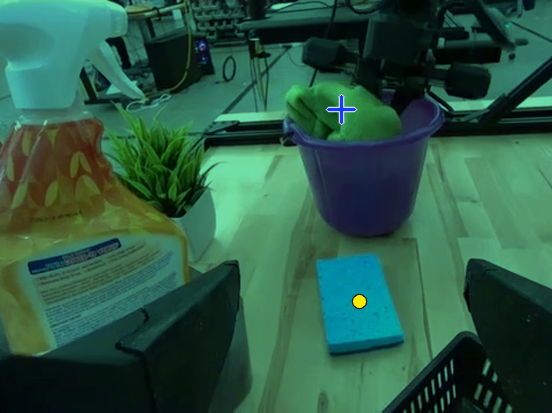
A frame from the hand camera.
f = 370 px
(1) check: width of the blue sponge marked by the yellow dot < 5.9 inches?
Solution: yes
